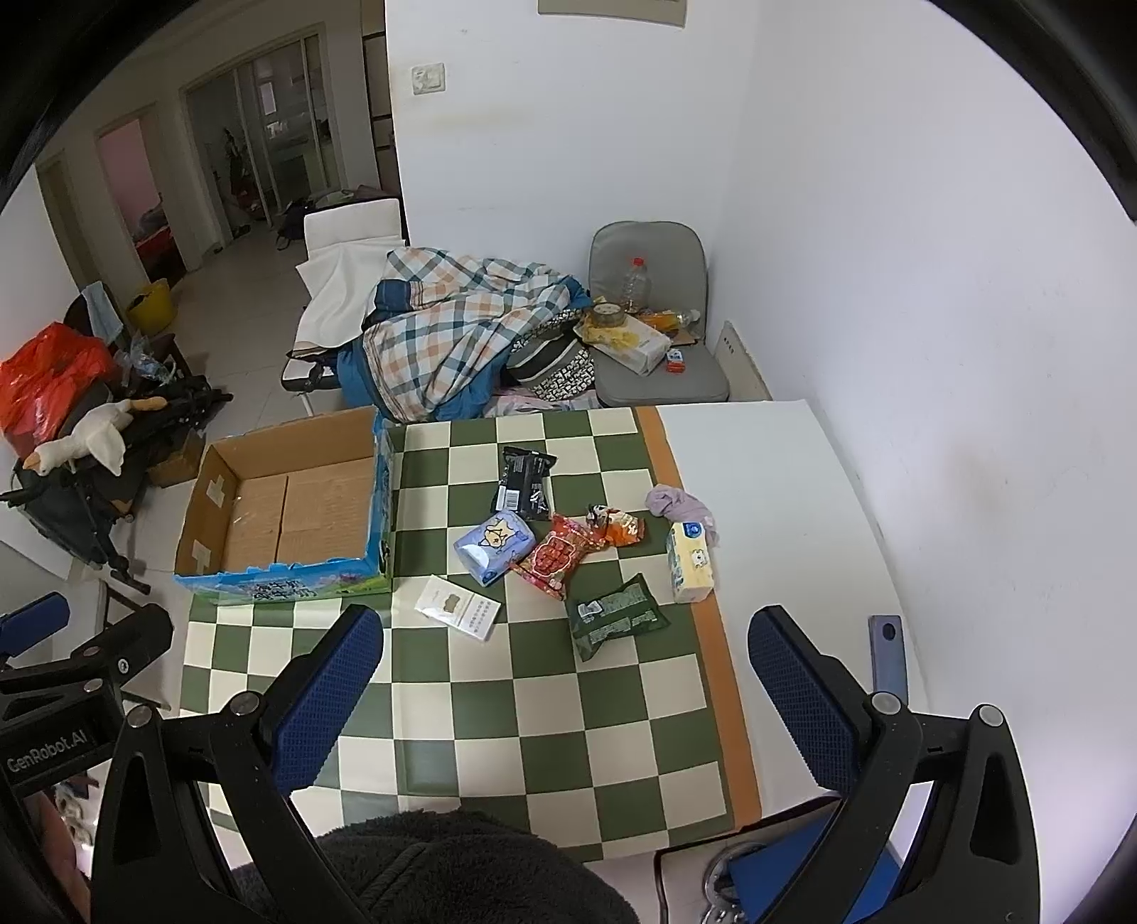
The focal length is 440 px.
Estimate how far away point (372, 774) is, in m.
0.426
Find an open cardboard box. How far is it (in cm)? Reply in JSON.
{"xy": [283, 505], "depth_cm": 63.2}
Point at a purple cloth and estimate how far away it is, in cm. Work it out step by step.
Location: (678, 505)
Opposite edges: (648, 491), (717, 529)
Apparent size = √((717 - 648)² + (529 - 491)²) = 79 px
Actual size ≈ 12.2 cm
Depth = focal length · actual size / apparent size = 440 · 12.2 / 79 = 67.9 cm
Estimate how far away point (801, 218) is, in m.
0.796
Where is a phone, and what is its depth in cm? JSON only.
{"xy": [887, 653], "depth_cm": 53.0}
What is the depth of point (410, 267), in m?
1.188
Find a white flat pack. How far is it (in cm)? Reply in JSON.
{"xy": [458, 607], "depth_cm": 56.0}
